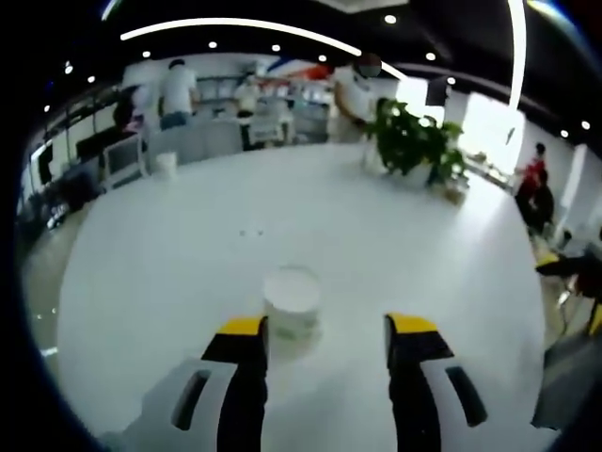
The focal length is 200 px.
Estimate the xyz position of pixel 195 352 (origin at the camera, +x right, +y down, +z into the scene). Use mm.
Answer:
(-141, 133, 158)

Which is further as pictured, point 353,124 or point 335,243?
point 353,124

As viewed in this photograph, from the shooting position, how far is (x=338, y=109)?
1226 mm

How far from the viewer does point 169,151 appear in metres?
0.602

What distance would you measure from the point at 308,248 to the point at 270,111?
2.652m

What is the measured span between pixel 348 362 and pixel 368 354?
2.5 centimetres

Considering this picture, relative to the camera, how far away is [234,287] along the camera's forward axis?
9.62 inches

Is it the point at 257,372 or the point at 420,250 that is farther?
the point at 420,250

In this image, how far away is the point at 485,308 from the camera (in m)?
0.243

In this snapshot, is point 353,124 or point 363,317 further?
point 353,124

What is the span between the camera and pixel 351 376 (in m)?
0.168

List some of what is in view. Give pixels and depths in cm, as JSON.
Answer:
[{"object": "paper cup", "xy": [291, 299], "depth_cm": 15.3}]

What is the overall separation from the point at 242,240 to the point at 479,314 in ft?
1.396

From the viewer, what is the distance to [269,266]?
11.25 inches

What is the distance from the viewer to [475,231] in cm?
47.1

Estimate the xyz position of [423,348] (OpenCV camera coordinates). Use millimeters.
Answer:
(41, 47, 63)

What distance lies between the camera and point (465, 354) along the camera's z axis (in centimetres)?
18.0

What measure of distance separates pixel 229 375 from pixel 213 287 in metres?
0.217
